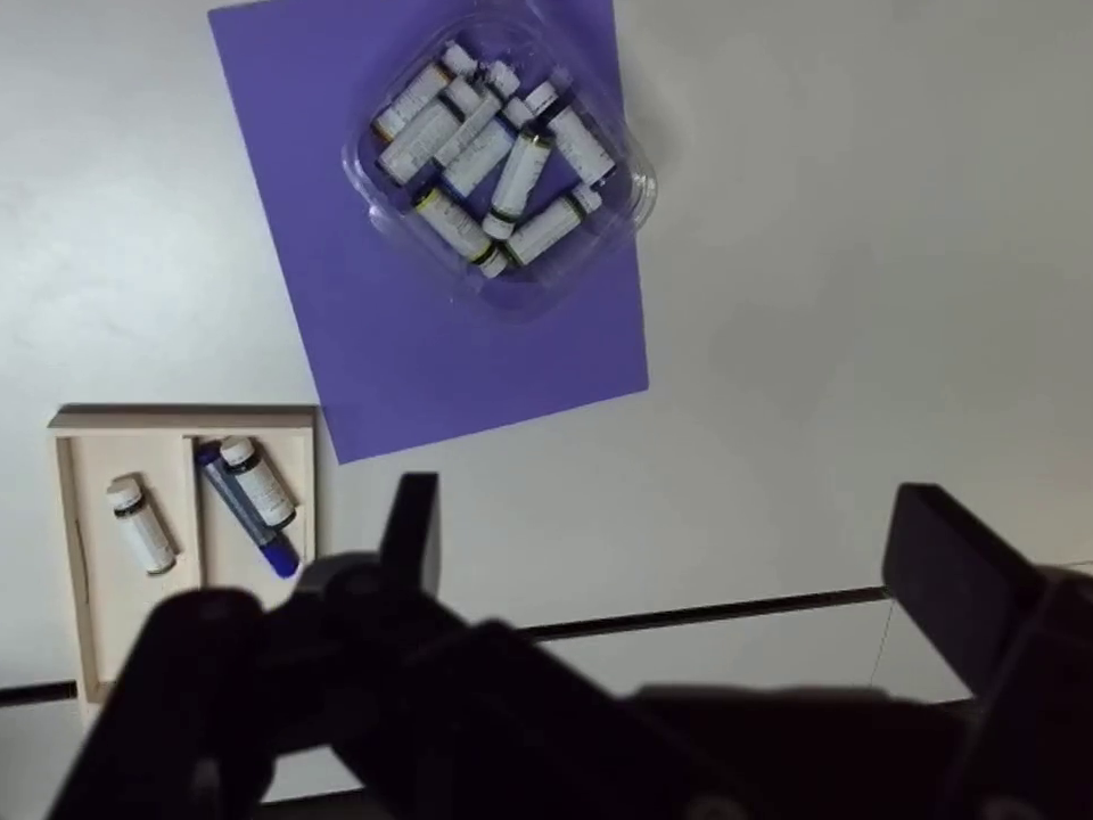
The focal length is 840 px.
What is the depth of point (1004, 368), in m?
0.764
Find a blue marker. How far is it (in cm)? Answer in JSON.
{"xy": [272, 544], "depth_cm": 66.3}
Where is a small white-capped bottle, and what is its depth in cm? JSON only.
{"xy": [146, 536], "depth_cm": 63.0}
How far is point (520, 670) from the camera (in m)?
0.090
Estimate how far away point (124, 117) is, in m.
0.528
